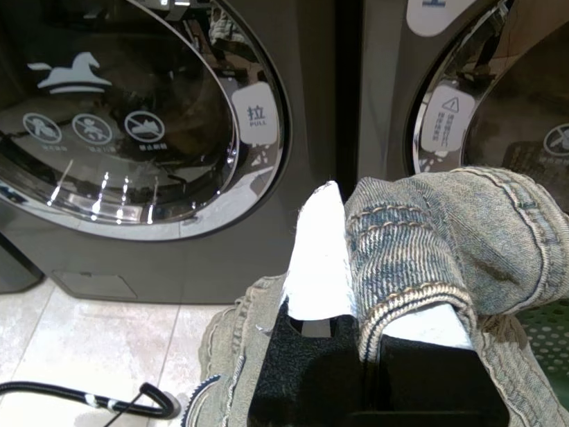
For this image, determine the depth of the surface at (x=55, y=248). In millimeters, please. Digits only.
905
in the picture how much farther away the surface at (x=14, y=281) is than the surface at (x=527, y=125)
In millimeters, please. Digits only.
552
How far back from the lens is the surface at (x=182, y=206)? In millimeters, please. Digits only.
768
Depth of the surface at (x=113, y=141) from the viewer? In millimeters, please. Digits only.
660
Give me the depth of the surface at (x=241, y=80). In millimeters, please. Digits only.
556
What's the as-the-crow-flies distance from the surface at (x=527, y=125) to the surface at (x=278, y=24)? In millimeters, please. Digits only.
325
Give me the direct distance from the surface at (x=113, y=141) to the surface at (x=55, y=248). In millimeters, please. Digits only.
361
